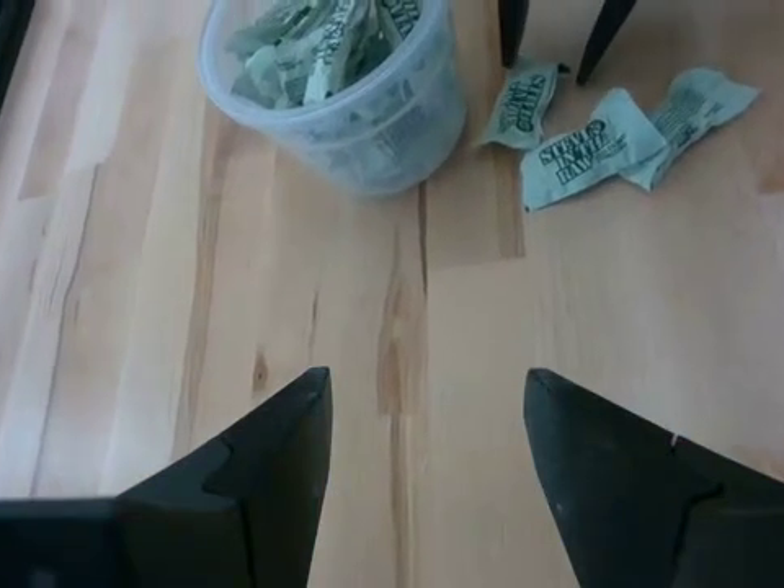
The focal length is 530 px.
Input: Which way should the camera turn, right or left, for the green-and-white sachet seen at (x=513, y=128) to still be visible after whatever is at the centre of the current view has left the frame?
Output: right
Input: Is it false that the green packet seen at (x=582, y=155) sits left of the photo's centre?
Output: yes
